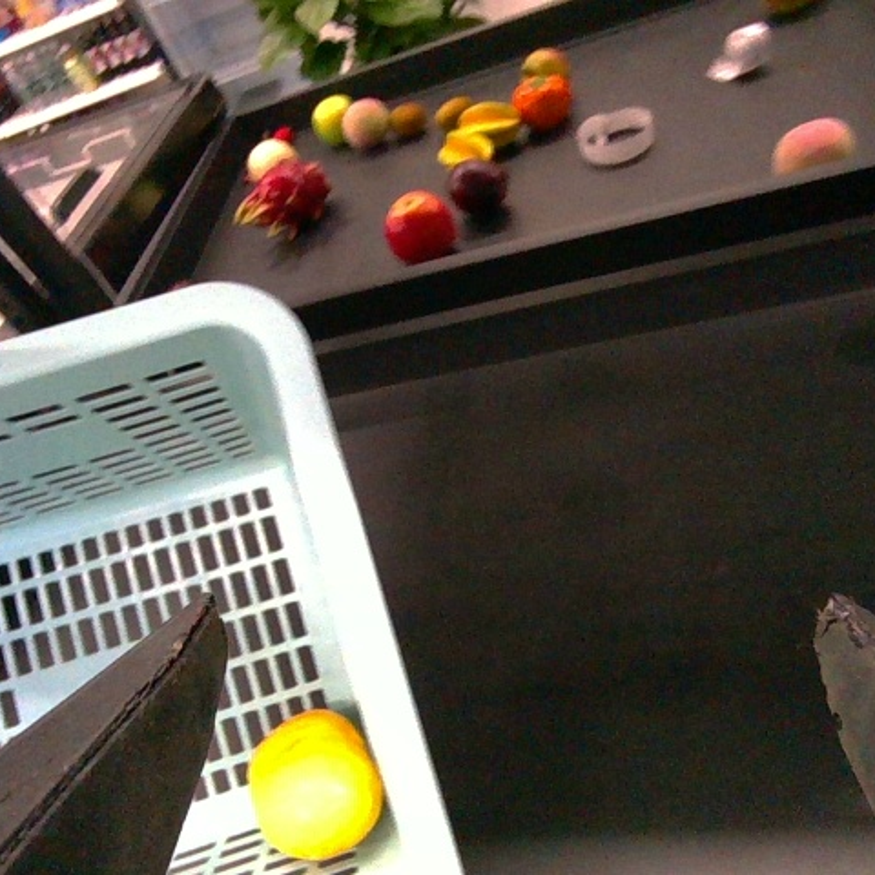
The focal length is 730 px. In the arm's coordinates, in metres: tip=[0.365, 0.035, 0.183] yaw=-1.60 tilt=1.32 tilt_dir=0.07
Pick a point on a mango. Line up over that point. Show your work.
Mango: pixel (316, 782)
Spot straight below the gripper: below the image
Error right in the image ≈ -0.161 m
Error up in the image ≈ 0.074 m
Image right, in the arm's axes = (cos(yaw), sin(yaw)) = (cos(-1.60), sin(-1.60)) = (-0.029, -1.000)
Image up, in the arm's axes = (-sin(yaw), cos(yaw)) = (1.000, -0.029)
Move = error right · image right + error up · image up = -0.161 · (-0.029, -1.000) + 0.074 · (1.000, -0.029) = (0.079, 0.159) m
New position = tip + move = (0.365, 0.035) + (0.079, 0.159) = (0.444, 0.194) m
Length of the move = √(0.079² + 0.159²) = 0.178 m
Lined up already (within 0.02 m)? 0.178 ≥ 0.02, so no
